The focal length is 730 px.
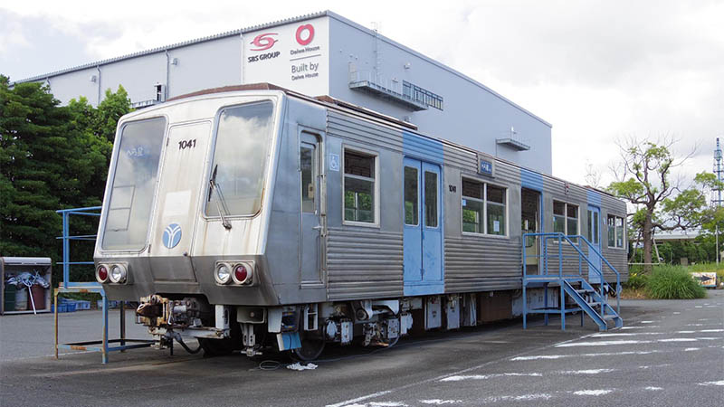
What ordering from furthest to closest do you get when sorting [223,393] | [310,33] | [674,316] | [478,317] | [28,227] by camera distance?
[310,33]
[28,227]
[674,316]
[478,317]
[223,393]

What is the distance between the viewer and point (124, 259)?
356 inches

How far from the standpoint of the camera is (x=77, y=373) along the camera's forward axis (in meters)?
8.77

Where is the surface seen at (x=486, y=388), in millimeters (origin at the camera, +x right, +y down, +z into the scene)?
(1265, 1882, 7418)

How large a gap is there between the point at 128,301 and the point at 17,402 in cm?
249

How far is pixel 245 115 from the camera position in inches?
339

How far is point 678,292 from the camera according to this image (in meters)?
25.9

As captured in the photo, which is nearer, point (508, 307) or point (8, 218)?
point (508, 307)

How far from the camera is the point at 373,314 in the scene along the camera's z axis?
32.7ft

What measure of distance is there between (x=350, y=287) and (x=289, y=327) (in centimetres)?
112

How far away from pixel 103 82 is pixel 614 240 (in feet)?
103

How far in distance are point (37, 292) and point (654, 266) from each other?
22.8 meters

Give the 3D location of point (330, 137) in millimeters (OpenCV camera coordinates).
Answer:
(-391, -823, 9148)

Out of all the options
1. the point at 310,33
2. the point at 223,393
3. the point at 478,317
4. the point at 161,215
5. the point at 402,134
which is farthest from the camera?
the point at 310,33

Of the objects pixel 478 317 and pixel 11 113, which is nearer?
pixel 478 317

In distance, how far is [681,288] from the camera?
25.9 meters

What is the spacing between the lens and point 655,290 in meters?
26.2

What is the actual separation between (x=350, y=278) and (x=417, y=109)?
29219 mm

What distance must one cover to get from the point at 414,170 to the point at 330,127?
7.45 ft

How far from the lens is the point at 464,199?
1248 centimetres

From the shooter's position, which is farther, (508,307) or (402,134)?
(508,307)

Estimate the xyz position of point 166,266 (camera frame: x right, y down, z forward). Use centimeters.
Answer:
(-232, 75, 867)

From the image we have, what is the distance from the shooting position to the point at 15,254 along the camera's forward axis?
798 inches
